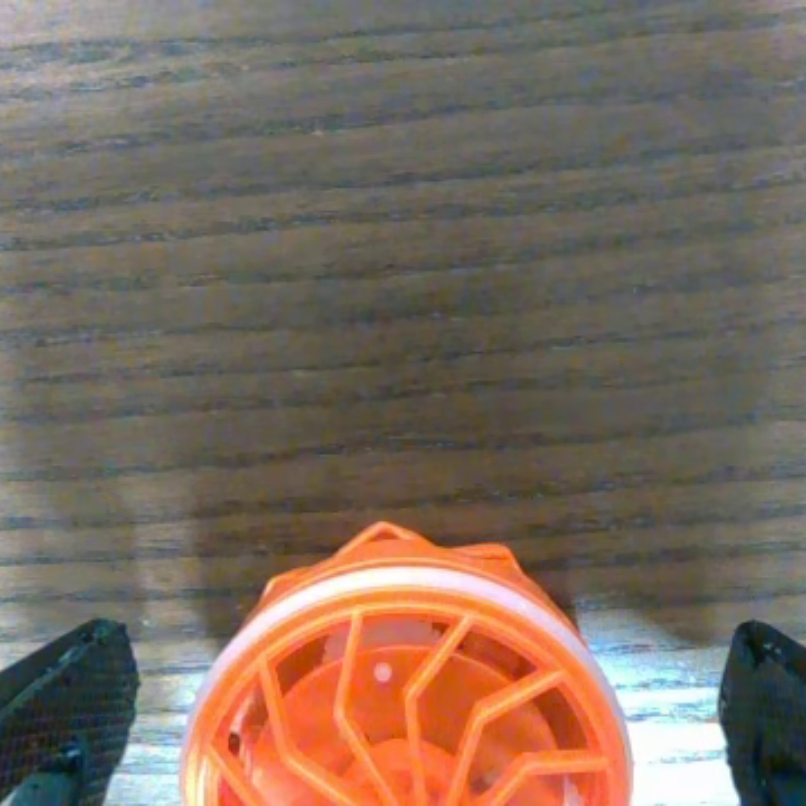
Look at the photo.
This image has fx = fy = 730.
Input: Are my finger tips less than 3.4 cm off from the orange slotted toy? True or false?
Output: True.
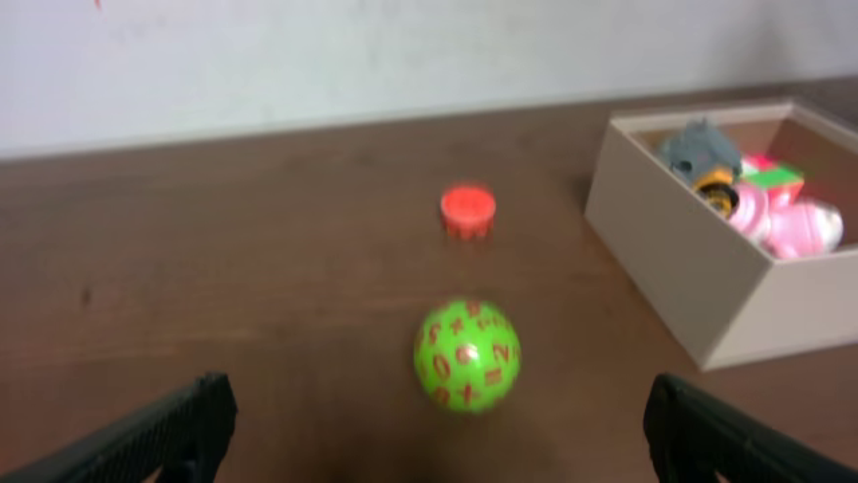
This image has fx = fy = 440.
Input: Are my finger tips less than 30 cm off from the green ball? True or false?
Output: True.
